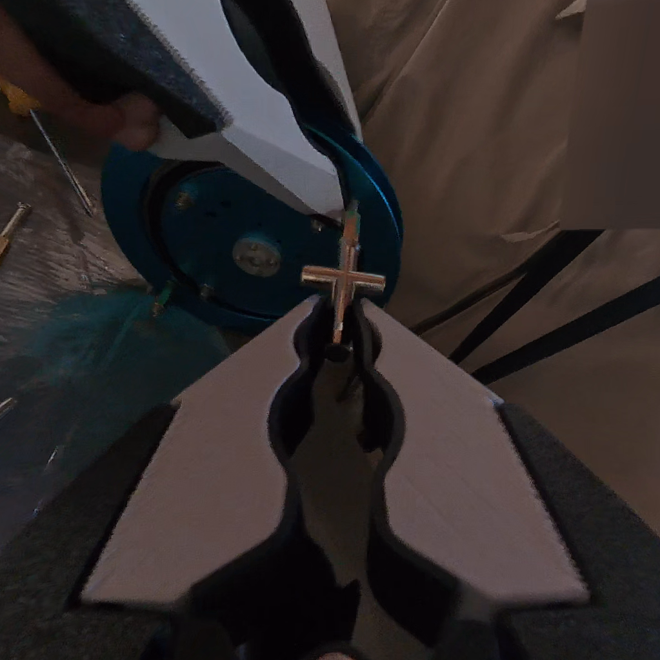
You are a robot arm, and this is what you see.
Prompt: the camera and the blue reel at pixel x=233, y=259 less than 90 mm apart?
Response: No

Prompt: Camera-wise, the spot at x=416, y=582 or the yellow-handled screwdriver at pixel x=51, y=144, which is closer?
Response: The spot at x=416, y=582 is nearer the lens.

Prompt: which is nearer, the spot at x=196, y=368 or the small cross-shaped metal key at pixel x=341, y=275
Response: The closer one is the small cross-shaped metal key at pixel x=341, y=275.

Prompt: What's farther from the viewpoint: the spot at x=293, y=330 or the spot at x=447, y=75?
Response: The spot at x=447, y=75 is more distant.

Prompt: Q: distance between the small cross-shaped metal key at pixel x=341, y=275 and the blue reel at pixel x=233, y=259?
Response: Somewhere around 76 mm.

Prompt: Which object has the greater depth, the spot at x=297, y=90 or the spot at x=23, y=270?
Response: Probably the spot at x=23, y=270.

